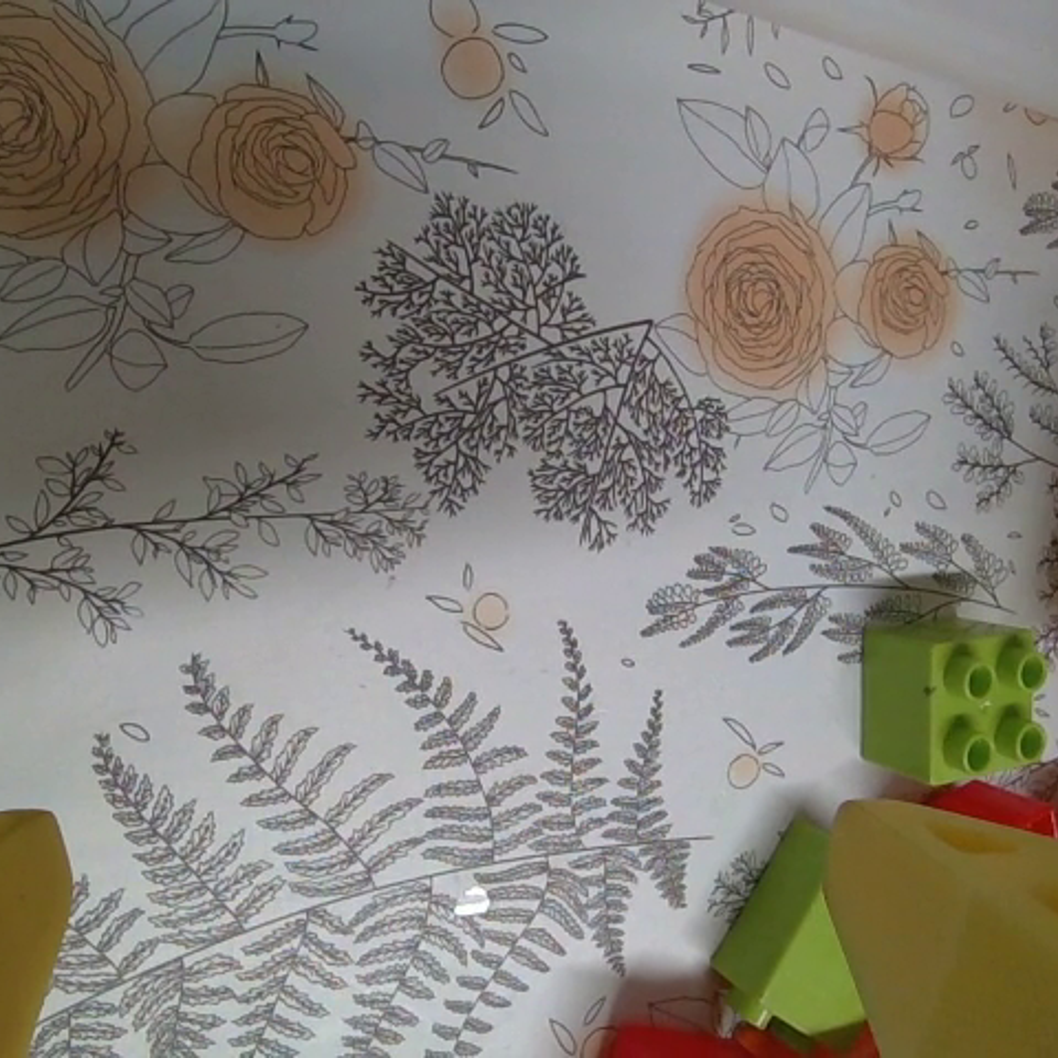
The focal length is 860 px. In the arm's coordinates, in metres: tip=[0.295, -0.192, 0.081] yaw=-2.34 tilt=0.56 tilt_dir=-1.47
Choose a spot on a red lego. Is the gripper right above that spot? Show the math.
Red lego: pixel (979, 799)
Going straight down, the gripper lands at: (308, 710)
Gap right in the picture ~ 0.158 m
Gap up in the picture ~ -0.035 m
Picture right, in the arm's axes = (cos(yaw), sin(yaw)) = (cos(-2.34), sin(-2.34)) = (-0.696, -0.718)
Picture up, in the arm's axes = (-sin(yaw), cos(yaw)) = (0.718, -0.696)
Move = gap right * picture right + gap up * picture up = 0.158 * (-0.696, -0.718) + (-0.035) * (0.718, -0.696) = (-0.135, -0.089) m
Target = tip + move = (0.295, -0.192) + (-0.135, -0.089) = (0.160, -0.281) m
Distance to move = sqrt((-0.135)**2 + (-0.089)**2) = 0.162 m
Lined up (within 0.02 m)? 0.162 >= 0.02, so no
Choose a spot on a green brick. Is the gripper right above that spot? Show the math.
Green brick: pixel (948, 684)
Going straight down, the gripper lands at: (308, 710)
Gap right in the picture ~ 0.134 m
Gap up in the picture ~ -0.004 m
Picture right, in the arm's axes = (cos(yaw), sin(yaw)) = (cos(-2.34), sin(-2.34)) = (-0.696, -0.718)
Picture up, in the arm's axes = (-sin(yaw), cos(yaw)) = (0.718, -0.696)
Move = gap right * picture right + gap up * picture up = 0.134 * (-0.696, -0.718) + (-0.004) * (0.718, -0.696) = (-0.096, -0.093) m
Target = tip + move = (0.295, -0.192) + (-0.096, -0.093) = (0.199, -0.285) m
Distance to move = sqrt((-0.096)**2 + (-0.093)**2) = 0.134 m
Lined up (within 0.02 m)? 0.134 >= 0.02, so no
